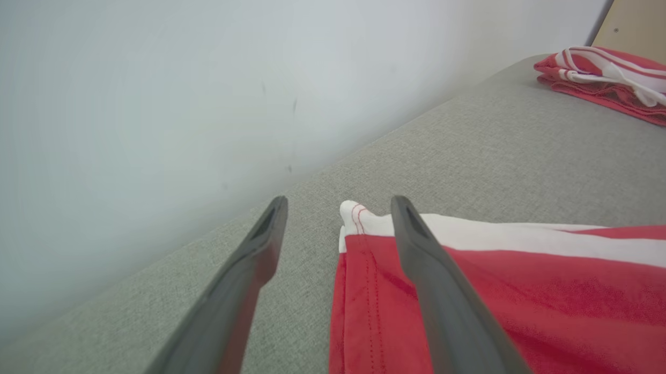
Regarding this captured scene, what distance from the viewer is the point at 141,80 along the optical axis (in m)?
0.237

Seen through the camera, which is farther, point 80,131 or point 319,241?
point 80,131

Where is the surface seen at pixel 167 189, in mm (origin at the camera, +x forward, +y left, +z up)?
(299, 193, -3)

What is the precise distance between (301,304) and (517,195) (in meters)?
0.174

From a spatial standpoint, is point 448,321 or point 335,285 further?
point 335,285

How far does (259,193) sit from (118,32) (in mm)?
229

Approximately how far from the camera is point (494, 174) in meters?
0.207

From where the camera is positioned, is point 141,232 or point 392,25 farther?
point 392,25

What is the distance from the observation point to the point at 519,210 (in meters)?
0.177

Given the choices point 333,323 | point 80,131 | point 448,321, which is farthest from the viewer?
point 80,131

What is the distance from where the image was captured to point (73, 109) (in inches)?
8.50

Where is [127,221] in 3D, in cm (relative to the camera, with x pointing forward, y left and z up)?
(28.8, 23.5, -3.9)

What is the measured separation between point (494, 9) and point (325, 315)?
0.619 metres

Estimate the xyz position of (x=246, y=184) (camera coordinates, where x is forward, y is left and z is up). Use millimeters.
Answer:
(358, 120, 4)

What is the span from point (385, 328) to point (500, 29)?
642 millimetres

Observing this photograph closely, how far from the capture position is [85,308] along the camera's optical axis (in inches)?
6.42

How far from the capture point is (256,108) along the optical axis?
1.034ft

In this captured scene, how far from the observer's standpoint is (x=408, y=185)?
0.685 ft

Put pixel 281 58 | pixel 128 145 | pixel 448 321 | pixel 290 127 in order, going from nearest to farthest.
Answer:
pixel 448 321, pixel 128 145, pixel 281 58, pixel 290 127

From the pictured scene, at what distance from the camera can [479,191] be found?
19.5cm

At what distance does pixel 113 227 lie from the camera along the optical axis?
282 millimetres

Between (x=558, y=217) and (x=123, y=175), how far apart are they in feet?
1.269

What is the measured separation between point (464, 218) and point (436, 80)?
1.305ft
